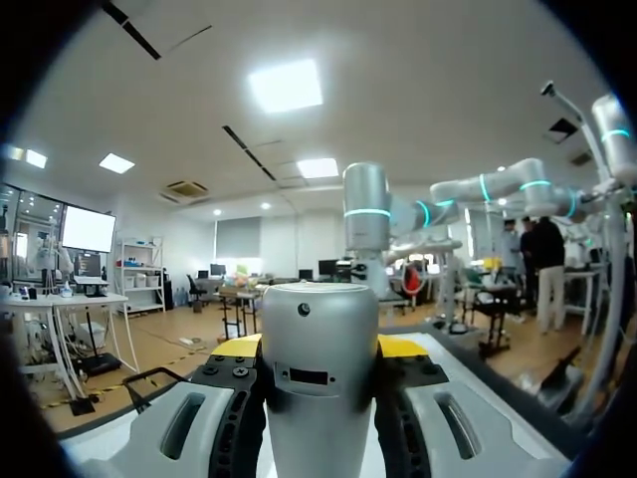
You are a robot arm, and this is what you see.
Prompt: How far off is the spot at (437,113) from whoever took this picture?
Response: 71.2 inches

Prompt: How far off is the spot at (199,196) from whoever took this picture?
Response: 157.6 inches

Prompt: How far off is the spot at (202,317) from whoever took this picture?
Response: 142.4 inches

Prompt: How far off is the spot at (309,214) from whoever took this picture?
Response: 211.9 inches

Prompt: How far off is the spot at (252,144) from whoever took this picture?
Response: 97.9 inches

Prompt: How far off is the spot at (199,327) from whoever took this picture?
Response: 115.6 inches

